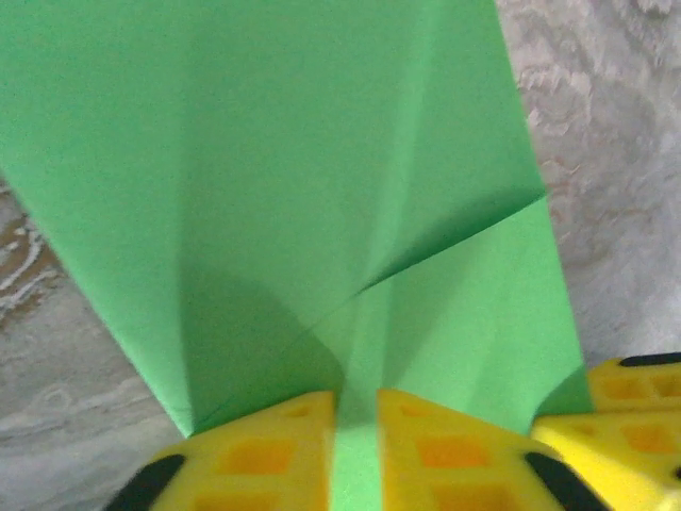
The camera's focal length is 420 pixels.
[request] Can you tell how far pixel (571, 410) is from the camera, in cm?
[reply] Pixel (571, 410) sits about 12.6 cm away.
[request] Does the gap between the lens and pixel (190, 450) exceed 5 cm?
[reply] yes
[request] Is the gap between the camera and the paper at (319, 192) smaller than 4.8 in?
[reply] yes
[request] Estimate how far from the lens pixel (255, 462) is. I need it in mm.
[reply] Somewhere near 72 mm.
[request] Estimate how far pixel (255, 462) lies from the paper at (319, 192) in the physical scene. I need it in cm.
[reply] Roughly 5.0 cm.
